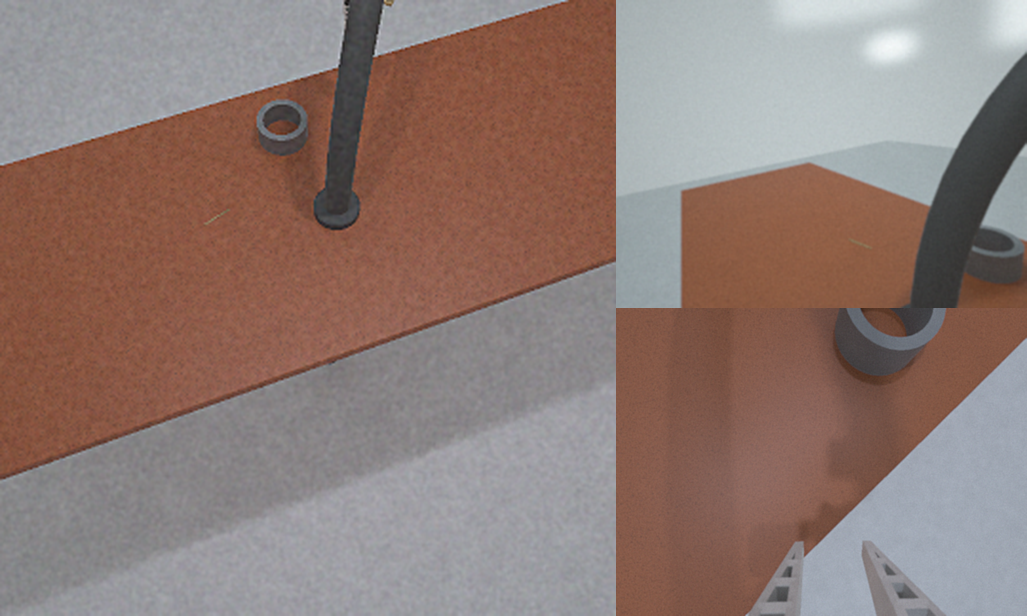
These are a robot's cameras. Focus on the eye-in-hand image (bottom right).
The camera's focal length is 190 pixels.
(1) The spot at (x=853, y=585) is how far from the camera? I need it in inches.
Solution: 41.8 in.
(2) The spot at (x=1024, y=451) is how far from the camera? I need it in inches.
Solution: 48.3 in.
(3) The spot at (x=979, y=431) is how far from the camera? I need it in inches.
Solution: 47.2 in.
